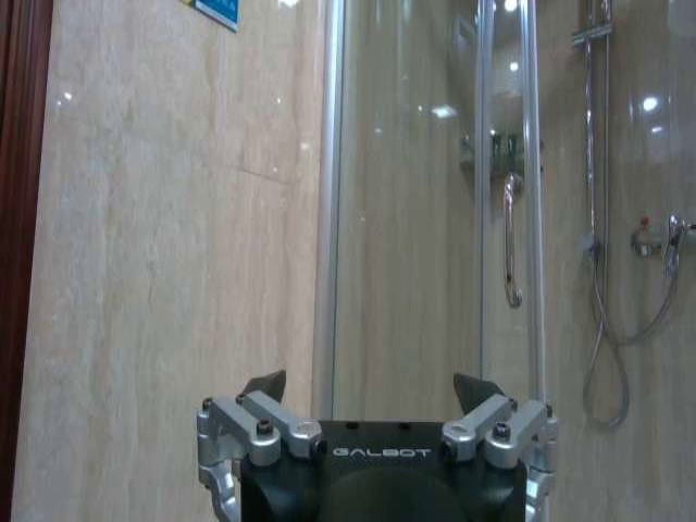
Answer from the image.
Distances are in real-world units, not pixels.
The vector from point <307, 78> to point <256, 174> has a length of 0.232 metres.
Point <307, 78> and point <609, 193> differ in depth, and the closer of them is point <307, 78>.
Looking through the camera, point <439, 244> is about 0.631 metres away.
The z-distance from the camera to point <581, 114> is 1.212 metres.
From the viewpoint of this photo, point <17, 464> is 0.486 metres away.
The distance between the camera and point <551, 95> comes out to 1.291 metres.
